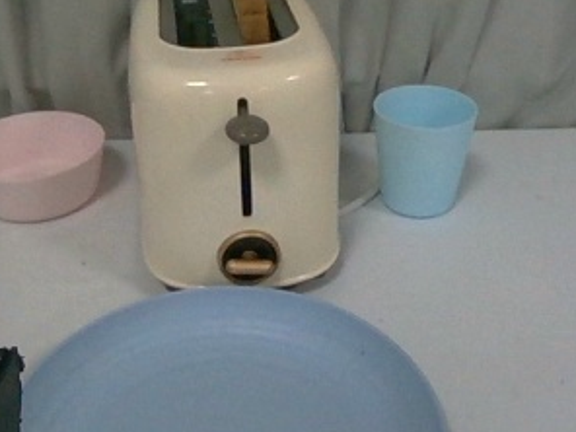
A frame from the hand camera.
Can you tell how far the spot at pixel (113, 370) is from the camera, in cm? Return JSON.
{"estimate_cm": 46.0}
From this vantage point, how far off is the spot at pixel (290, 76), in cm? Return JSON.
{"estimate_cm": 44.8}
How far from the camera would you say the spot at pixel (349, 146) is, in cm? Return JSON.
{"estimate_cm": 71.0}
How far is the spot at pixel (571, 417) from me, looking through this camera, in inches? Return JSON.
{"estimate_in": 17.5}
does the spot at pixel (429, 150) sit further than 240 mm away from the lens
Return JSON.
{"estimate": true}
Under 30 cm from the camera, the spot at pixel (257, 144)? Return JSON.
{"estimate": false}
